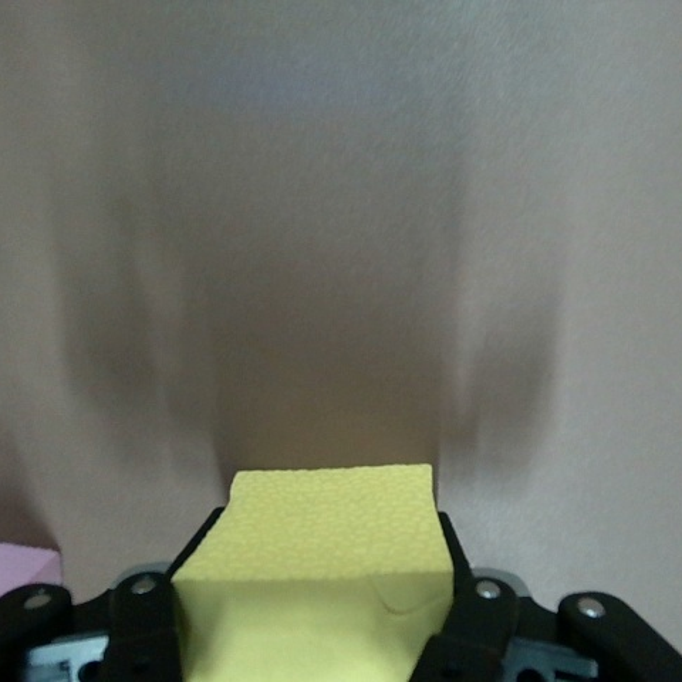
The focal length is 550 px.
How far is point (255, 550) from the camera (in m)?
0.120
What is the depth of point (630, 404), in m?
0.159
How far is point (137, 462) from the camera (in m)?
0.173
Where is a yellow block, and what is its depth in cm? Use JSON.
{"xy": [318, 578], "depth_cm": 10.9}
